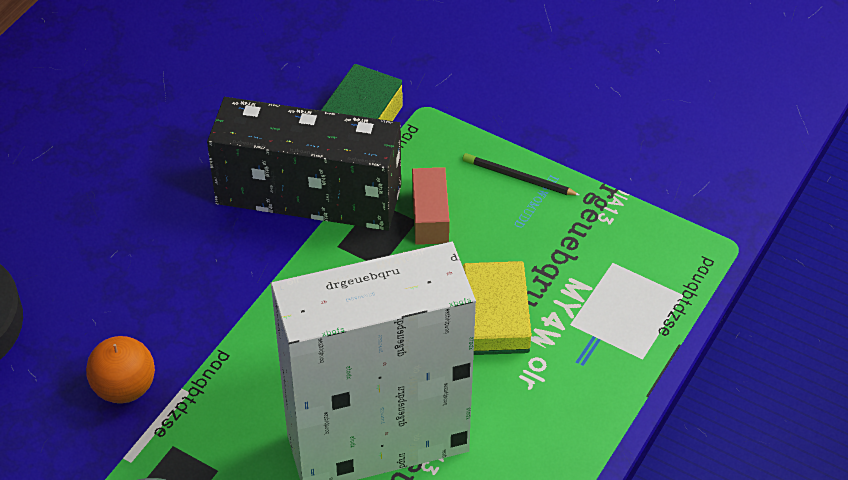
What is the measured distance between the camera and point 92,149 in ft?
5.77

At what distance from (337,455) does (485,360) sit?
7.67 inches

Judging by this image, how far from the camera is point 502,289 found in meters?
1.61

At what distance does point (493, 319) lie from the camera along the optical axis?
5.203 feet

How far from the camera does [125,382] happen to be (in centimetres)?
152.3

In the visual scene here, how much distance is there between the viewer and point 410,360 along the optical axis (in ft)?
4.56

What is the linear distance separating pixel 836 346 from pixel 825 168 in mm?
340

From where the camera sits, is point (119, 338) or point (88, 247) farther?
point (88, 247)

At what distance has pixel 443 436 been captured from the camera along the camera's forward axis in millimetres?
1495

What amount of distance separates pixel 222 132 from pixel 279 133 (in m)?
0.06

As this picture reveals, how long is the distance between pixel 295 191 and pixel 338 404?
324mm

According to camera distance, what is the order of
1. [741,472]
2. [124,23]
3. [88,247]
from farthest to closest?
[741,472] > [124,23] > [88,247]

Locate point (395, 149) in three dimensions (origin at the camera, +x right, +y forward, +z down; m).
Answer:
(-0.028, 1.649, -0.088)

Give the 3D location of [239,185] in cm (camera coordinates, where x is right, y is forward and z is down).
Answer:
(-18.2, 168.1, -5.4)

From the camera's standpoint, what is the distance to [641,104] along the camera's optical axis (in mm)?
1802

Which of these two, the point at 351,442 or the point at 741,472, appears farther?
the point at 741,472

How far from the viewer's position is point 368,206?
1.67 metres
